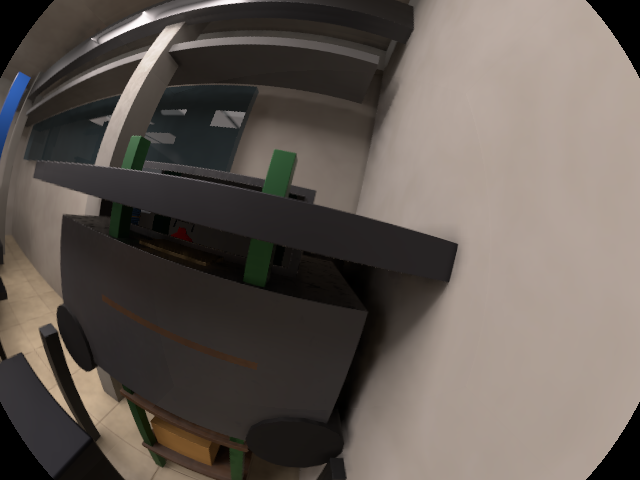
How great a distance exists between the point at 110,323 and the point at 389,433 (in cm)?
96.4

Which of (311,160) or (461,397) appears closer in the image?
(461,397)

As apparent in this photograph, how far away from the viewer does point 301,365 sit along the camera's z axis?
52.0cm

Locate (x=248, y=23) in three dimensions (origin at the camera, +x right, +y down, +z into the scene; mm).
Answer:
(-709, -2146, 1280)

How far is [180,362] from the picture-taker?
503mm

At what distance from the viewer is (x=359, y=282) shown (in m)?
1.024

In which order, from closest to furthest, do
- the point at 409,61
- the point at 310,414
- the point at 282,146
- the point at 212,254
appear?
the point at 310,414 → the point at 212,254 → the point at 409,61 → the point at 282,146

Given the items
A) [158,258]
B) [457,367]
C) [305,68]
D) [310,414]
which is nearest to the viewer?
[457,367]

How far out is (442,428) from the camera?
0.226 meters

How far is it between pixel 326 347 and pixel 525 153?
0.603 metres

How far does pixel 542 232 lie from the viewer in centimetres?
17.5

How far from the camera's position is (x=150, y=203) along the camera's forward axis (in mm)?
338

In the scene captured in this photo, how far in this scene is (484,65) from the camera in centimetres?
27.3

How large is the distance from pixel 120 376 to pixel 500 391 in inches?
46.70

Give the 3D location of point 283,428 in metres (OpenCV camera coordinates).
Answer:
(-0.119, 0.614, 0.508)

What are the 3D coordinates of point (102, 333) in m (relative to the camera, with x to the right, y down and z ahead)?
(-0.862, 0.370, 0.482)

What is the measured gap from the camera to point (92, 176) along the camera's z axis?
1.055 ft

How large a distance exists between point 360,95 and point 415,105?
0.698 metres

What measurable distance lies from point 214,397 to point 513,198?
0.909 m

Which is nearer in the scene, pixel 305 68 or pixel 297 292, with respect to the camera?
pixel 297 292

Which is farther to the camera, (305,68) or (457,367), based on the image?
(305,68)

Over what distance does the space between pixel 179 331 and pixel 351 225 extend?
56.5cm

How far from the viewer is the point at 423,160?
0.592 m
